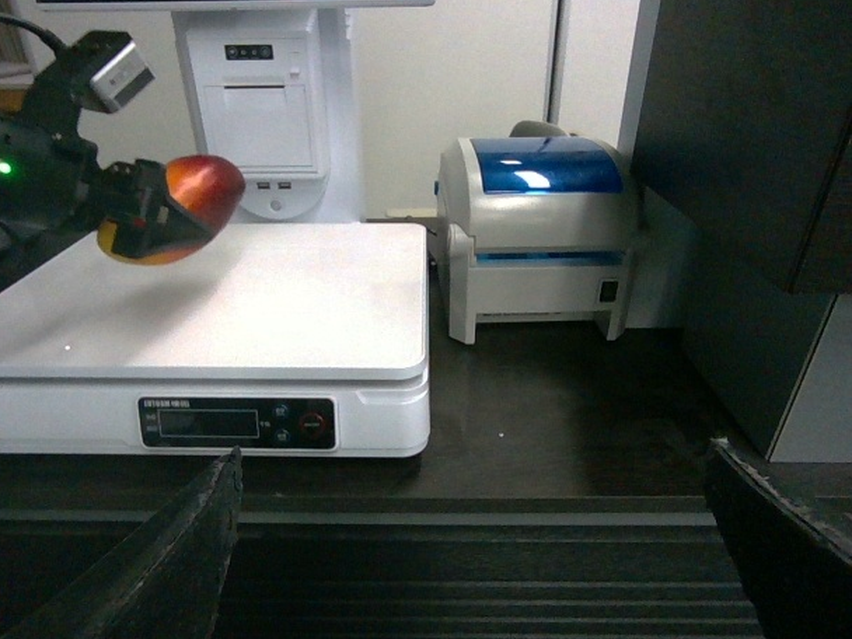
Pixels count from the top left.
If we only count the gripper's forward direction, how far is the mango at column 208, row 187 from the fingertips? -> Estimated 0.314 metres.
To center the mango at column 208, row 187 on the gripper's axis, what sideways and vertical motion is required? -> The gripper should go 0.159 metres left and 0.035 metres down.
